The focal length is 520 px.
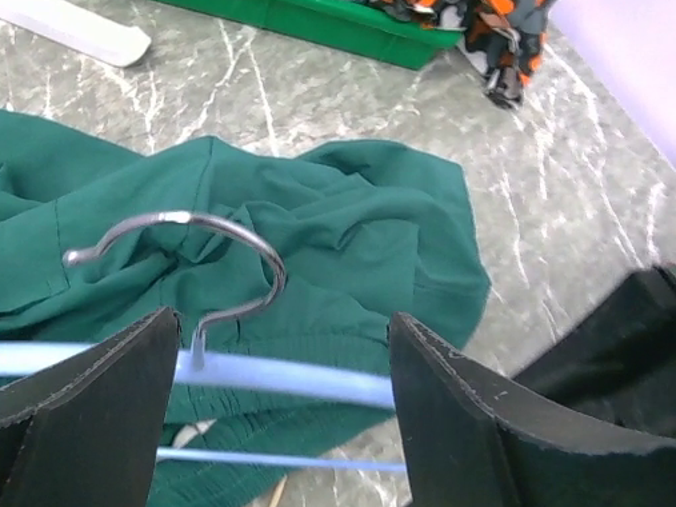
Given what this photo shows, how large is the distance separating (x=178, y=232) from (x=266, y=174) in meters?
0.078

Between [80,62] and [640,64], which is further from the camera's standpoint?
[640,64]

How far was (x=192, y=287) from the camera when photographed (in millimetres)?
334

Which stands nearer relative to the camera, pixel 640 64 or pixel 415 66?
pixel 415 66

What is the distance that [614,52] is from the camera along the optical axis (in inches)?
26.13

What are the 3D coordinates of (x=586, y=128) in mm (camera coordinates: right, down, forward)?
(278, -140, 603)

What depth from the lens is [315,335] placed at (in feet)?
1.181

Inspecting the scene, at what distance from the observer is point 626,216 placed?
0.570 m

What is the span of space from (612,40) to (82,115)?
61.7cm

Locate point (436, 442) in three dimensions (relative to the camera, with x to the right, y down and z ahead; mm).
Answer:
(18, 35, 97)

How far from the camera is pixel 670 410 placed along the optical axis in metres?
0.195

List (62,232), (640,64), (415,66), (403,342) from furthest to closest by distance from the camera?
(640,64)
(415,66)
(62,232)
(403,342)

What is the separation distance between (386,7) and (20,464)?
0.480 m

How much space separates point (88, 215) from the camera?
303 millimetres

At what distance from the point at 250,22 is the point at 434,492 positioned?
0.493m

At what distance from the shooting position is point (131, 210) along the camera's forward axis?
0.316m

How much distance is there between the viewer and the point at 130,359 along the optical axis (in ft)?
0.350

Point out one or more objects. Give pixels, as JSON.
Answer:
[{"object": "light-blue hanger", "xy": [279, 375]}]
